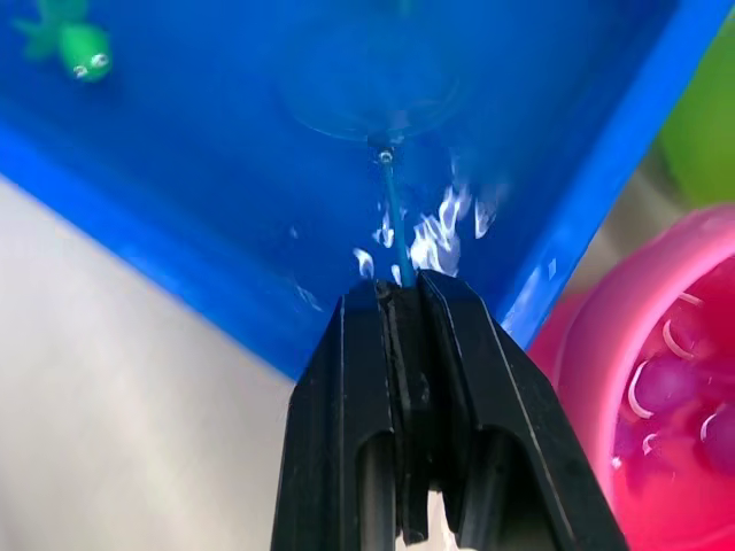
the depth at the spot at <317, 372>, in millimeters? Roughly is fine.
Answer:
65 millimetres.
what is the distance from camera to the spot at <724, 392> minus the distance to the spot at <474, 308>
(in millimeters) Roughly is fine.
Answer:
67 millimetres.
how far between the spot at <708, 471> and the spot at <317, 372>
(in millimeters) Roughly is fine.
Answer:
159 millimetres.
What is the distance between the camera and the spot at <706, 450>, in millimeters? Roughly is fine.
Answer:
148 millimetres.
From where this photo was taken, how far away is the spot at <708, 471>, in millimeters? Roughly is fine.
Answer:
151 millimetres.
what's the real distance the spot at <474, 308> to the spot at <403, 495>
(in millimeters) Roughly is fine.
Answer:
30 millimetres.
